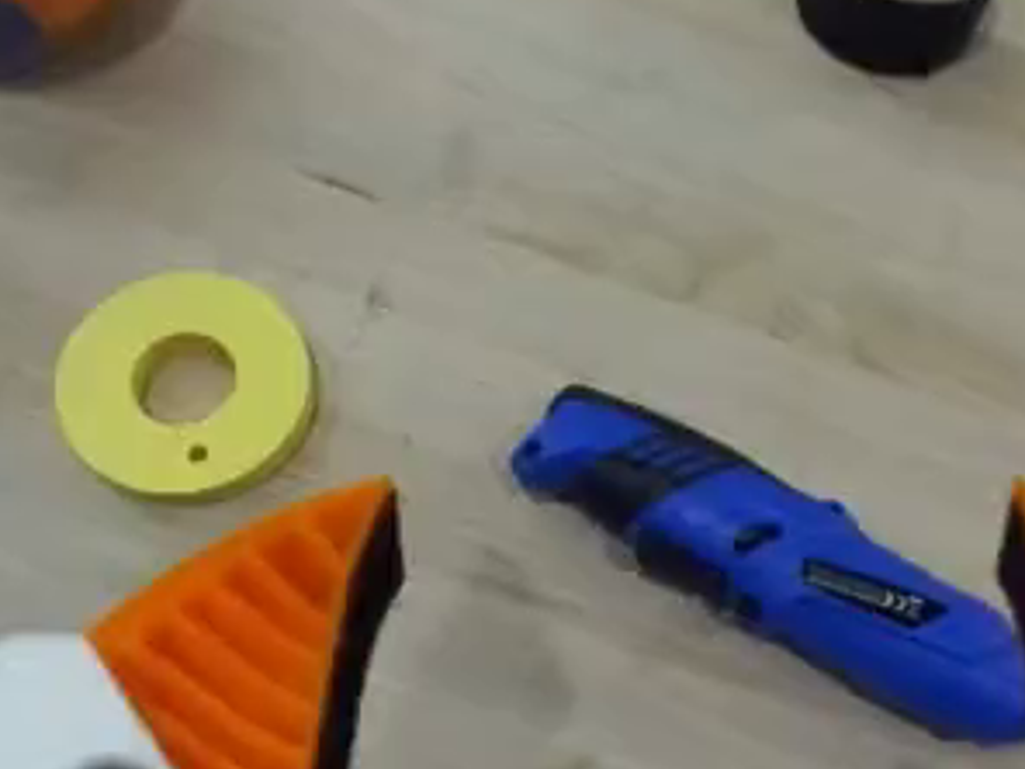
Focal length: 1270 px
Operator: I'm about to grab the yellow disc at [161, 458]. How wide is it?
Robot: 90mm.
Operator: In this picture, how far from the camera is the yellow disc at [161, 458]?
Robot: 448mm.
